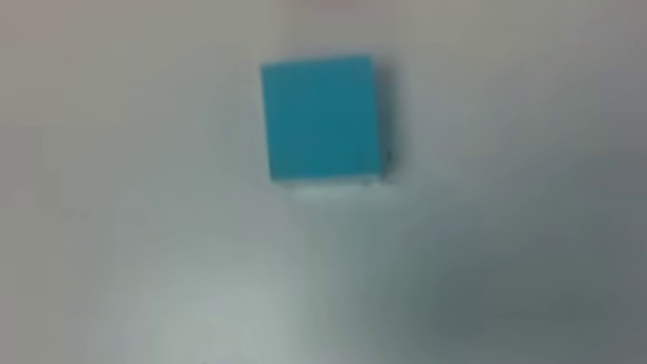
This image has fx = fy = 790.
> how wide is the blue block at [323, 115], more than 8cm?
no
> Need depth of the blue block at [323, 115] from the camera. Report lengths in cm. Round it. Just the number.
28
